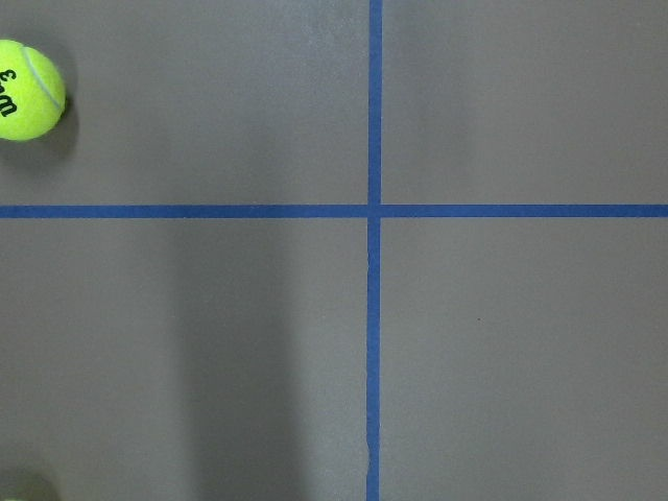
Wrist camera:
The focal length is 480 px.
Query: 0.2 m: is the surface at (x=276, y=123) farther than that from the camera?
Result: Yes.
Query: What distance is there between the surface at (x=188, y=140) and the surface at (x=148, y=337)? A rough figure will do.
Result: About 0.16 m, straight-line.
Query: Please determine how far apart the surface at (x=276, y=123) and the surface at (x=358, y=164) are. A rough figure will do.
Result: roughly 0.07 m
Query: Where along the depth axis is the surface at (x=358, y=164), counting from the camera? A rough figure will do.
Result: Estimated at 0.37 m.
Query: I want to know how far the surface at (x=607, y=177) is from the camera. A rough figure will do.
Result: Around 0.37 m.
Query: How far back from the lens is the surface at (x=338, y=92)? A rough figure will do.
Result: The surface at (x=338, y=92) sits about 0.37 m away.
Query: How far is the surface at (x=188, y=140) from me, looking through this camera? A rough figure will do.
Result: The surface at (x=188, y=140) sits about 0.38 m away.
